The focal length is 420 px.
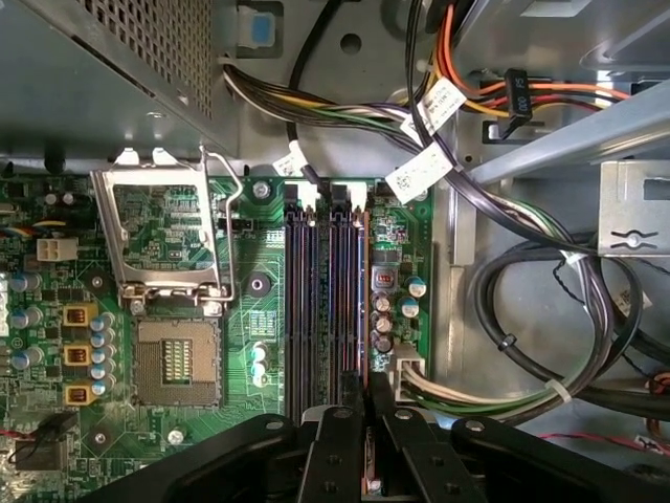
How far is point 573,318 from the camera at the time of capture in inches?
8.04

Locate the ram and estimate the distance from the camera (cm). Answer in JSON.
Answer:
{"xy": [363, 304], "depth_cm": 18.6}

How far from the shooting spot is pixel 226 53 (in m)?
0.177

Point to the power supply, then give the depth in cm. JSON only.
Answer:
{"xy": [106, 63], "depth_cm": 8.5}

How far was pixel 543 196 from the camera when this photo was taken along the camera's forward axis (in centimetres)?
19.6

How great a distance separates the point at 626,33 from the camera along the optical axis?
0.481ft

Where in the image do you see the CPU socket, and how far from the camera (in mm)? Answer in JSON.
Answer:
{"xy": [179, 362], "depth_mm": 193}

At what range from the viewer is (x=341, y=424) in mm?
111

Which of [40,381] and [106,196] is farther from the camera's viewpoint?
[40,381]

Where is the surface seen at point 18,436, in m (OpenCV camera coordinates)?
(-0.149, 0.085, 0.193)

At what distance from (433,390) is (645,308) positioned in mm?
119

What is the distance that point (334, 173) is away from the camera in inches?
7.79

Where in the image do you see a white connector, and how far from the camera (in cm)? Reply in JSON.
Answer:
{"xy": [407, 369], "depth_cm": 17.0}

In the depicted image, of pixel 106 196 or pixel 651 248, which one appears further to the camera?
pixel 106 196

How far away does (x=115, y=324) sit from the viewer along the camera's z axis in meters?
0.193

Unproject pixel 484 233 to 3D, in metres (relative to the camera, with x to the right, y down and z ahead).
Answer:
(0.073, -0.011, 0.202)

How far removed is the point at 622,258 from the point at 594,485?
10.1cm

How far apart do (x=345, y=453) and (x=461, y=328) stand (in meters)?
0.127

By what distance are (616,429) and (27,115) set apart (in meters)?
0.277

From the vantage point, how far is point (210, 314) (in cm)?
19.1

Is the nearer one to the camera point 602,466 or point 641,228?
point 602,466
